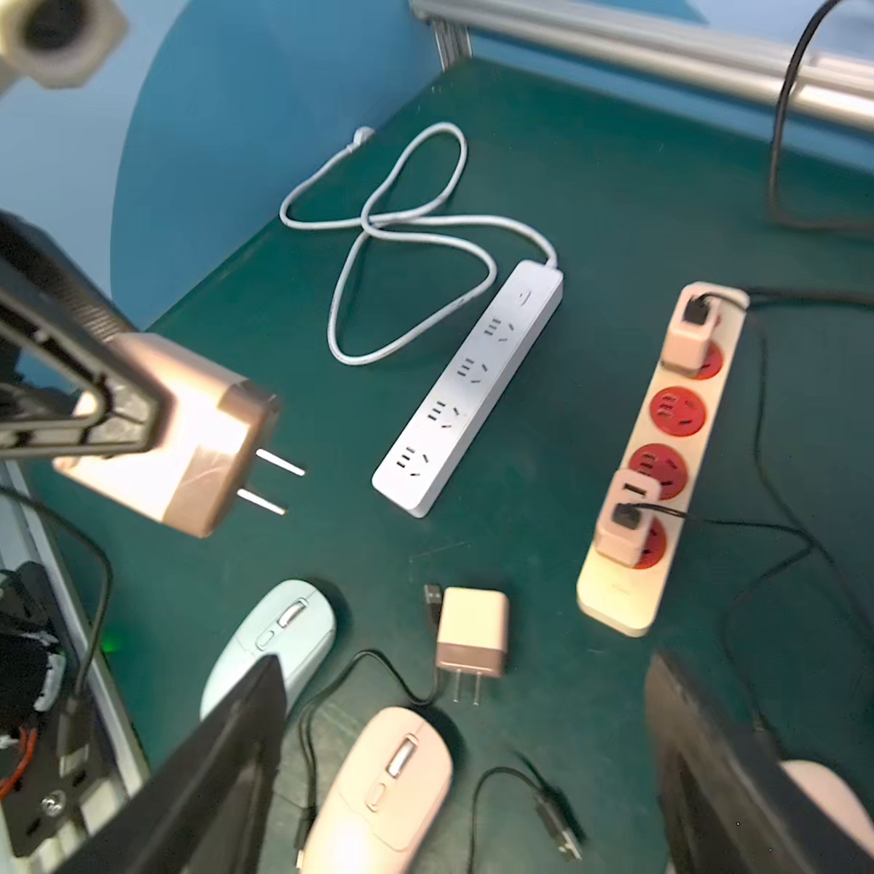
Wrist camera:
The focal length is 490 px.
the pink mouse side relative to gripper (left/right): left
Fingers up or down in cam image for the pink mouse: down
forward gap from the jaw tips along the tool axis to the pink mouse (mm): 95
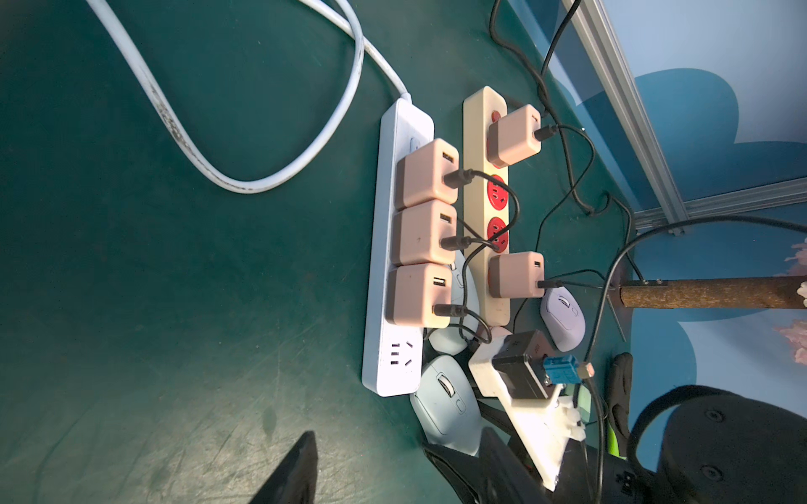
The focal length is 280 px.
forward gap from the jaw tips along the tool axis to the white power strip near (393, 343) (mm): 110
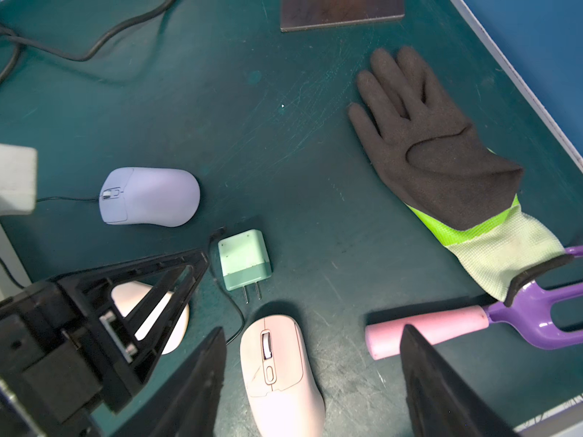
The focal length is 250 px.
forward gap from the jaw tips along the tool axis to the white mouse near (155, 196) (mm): 168
